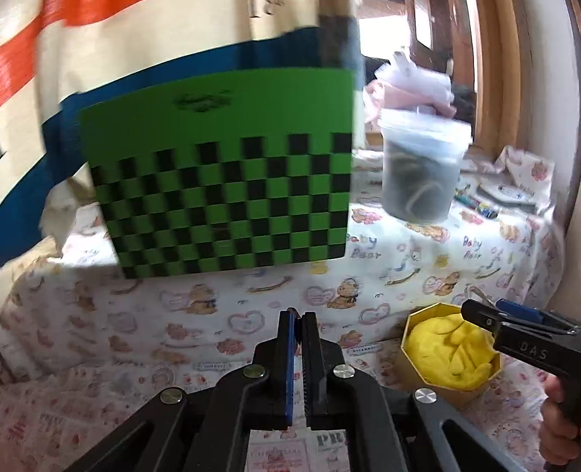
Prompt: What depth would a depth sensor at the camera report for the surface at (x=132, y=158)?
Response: 13.3 cm

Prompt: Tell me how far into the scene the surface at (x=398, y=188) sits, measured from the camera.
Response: 23.6 cm

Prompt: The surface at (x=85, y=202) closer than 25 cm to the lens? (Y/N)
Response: Y

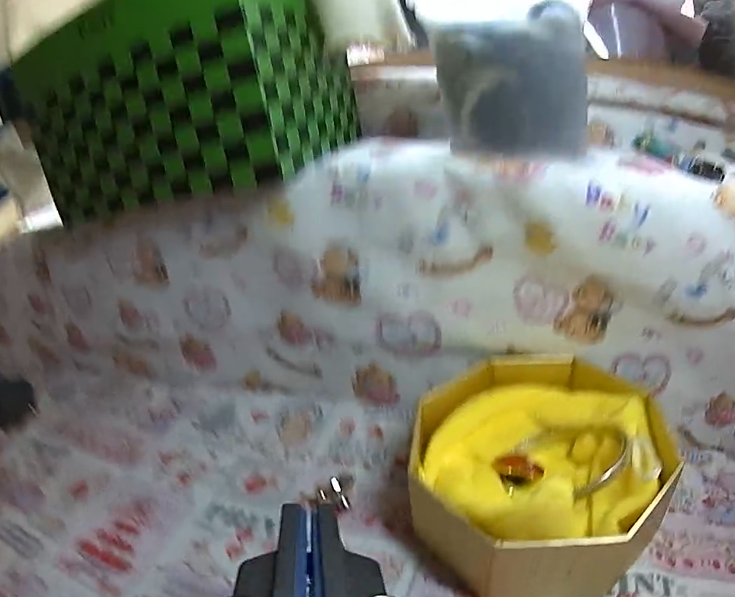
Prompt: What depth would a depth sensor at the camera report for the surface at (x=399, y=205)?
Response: 22.4 cm

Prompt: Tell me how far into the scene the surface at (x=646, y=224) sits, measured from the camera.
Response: 18.2 cm

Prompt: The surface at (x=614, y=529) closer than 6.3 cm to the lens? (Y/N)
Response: N

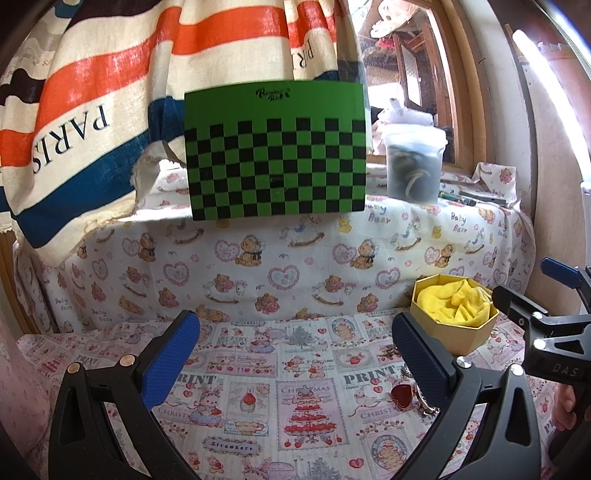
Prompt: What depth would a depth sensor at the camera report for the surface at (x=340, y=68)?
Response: 21.4 cm

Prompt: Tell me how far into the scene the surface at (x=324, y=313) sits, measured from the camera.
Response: 28.3 cm

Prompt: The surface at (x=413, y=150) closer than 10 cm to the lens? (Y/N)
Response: N

